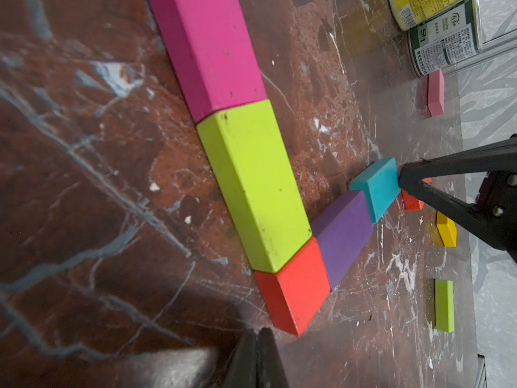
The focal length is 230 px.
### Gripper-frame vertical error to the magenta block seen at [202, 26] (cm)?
Up: 10.3 cm

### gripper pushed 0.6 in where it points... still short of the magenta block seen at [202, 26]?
Yes

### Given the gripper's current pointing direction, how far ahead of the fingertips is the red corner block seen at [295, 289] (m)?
About 0.012 m

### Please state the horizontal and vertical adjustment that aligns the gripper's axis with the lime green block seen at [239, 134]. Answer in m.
Left: 0.006 m / up: 0.072 m

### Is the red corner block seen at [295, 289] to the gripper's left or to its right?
Right

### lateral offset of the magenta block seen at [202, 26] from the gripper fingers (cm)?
Left: 1.8 cm

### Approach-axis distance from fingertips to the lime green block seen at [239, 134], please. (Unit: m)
About 0.024 m

